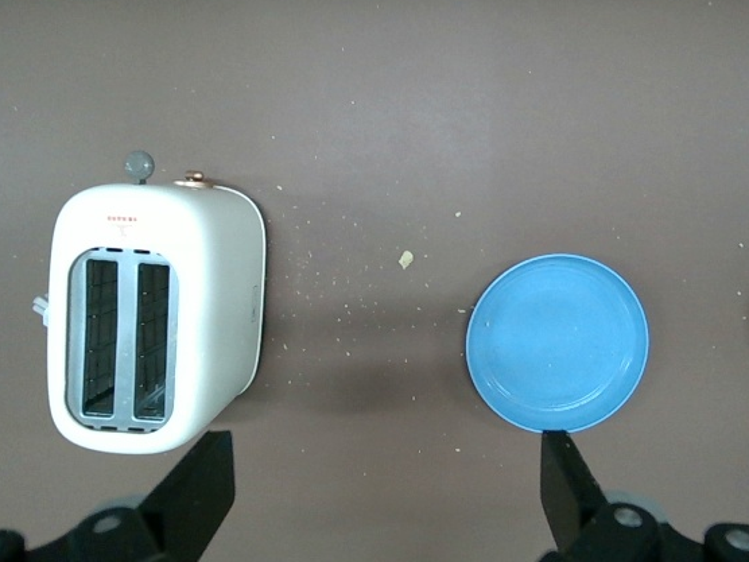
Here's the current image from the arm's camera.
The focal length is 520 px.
fingertips → the toaster: 34.0 cm
the blue plate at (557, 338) lateral offset from jaws: Right: 15.9 cm
the blue plate ahead of fingertips along the approach axis: 40.8 cm
